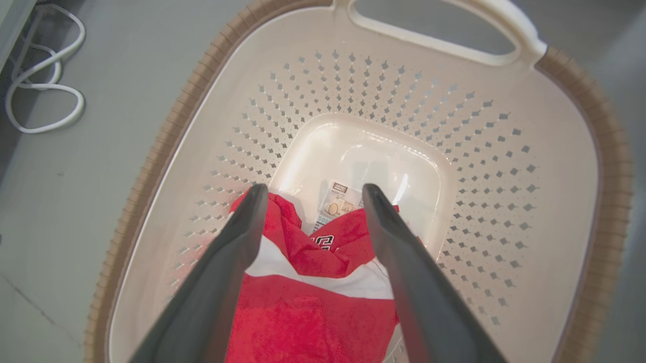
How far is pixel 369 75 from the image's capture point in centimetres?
20.2

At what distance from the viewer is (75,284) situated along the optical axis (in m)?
0.318

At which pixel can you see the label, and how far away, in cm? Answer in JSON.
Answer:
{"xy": [337, 201], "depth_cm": 27.8}

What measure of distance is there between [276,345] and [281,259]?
6.1 cm

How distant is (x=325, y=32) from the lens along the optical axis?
172 mm

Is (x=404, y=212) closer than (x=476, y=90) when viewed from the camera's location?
No

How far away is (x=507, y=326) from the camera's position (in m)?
0.135

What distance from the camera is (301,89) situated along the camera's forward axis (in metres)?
0.231

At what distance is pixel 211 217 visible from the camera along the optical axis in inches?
8.59

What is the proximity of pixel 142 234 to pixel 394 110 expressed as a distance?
0.224 meters

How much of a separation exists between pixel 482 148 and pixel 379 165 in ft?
0.346

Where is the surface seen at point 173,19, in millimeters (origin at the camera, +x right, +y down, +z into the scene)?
(-221, -228, 353)

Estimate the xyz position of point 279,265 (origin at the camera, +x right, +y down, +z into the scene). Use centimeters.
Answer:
(-3.5, 7.6, 20.1)

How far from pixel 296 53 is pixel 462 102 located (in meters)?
0.130

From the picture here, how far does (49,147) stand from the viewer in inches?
13.89

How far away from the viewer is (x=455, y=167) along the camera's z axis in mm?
229

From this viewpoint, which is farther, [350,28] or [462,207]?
[462,207]

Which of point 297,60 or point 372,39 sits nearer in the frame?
point 372,39
